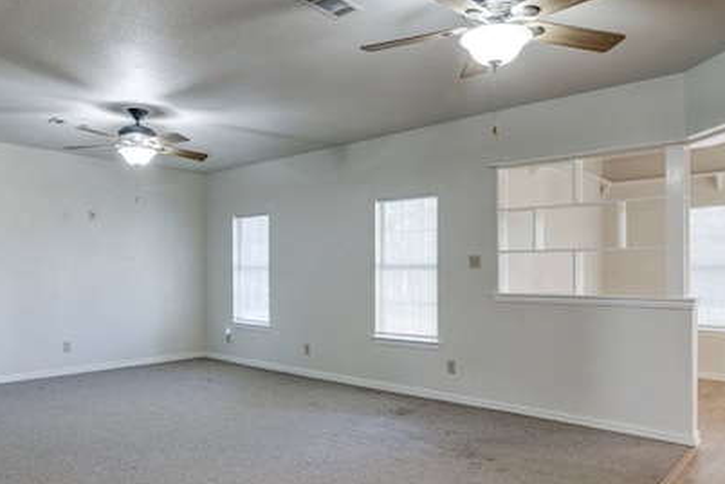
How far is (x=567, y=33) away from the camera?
2.65 m

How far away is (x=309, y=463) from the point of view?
349 cm

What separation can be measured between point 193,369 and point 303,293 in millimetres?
1678

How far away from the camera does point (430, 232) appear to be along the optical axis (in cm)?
545

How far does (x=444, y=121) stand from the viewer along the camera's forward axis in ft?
17.3

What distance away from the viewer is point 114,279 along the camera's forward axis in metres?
6.75

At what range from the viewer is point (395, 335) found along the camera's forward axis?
5.63 metres

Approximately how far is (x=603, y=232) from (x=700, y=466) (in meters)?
4.26

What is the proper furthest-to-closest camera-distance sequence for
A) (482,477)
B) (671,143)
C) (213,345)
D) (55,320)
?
(213,345) → (55,320) → (671,143) → (482,477)

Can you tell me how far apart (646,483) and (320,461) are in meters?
1.91

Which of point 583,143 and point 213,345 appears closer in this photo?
point 583,143

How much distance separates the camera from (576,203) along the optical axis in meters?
4.71

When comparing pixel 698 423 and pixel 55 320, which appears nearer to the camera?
pixel 698 423

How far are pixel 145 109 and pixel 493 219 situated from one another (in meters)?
3.09

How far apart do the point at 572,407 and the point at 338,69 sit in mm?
3111

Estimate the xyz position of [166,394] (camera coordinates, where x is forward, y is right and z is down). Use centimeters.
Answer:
(530, -189, 147)

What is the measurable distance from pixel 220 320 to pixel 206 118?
3.32m

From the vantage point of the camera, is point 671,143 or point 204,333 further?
point 204,333

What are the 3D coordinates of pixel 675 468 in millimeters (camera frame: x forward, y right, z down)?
(3479, 1904, 1387)

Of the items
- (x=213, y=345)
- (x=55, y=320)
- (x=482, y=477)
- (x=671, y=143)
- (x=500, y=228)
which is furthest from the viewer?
(x=213, y=345)

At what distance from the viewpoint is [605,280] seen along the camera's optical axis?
7326 mm

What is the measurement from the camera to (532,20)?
8.67 feet

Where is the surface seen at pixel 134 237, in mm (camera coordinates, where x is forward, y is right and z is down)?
(6989, -2880, -51)
